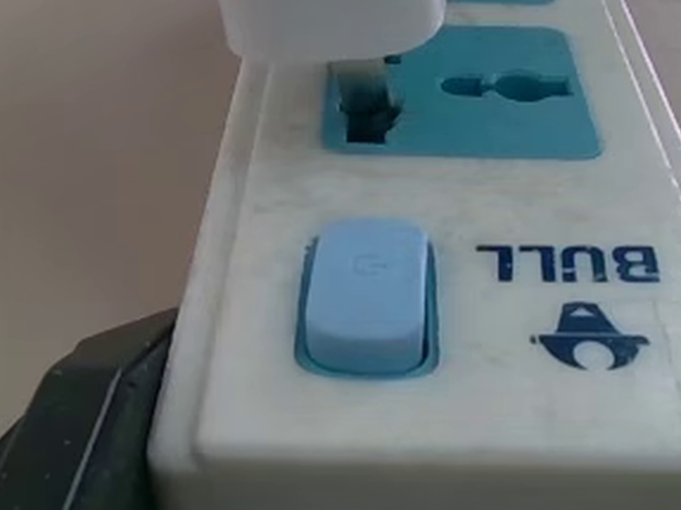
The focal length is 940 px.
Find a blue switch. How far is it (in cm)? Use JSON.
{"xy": [364, 321], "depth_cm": 8.3}
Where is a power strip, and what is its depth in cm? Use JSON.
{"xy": [475, 392], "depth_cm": 8.1}
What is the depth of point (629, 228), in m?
0.100
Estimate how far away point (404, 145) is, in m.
0.110
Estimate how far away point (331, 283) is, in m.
0.086
